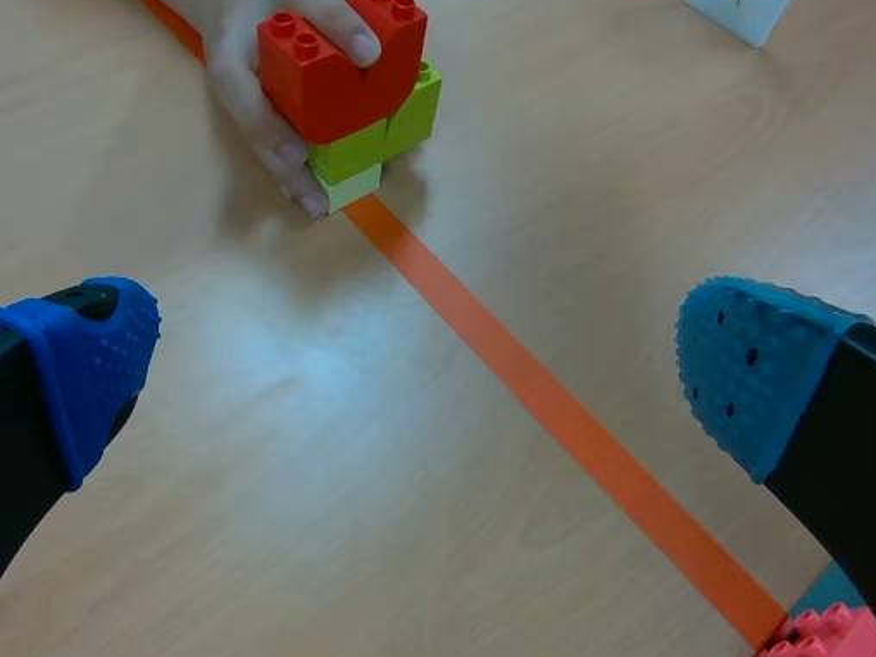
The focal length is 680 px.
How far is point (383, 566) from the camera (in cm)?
24.2
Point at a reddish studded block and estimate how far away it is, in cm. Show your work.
Pixel: (311, 81)
Edge pixels: (259, 26), (355, 130)
Apparent span = √((355 - 259)² + (130 - 26)²) = 142 px
True span ≈ 5.6 cm
Distance = focal length × true span / apparent span = 680 × 5.6 / 142 = 26.8 cm
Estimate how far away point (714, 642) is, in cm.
23.4
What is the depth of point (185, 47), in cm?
38.3
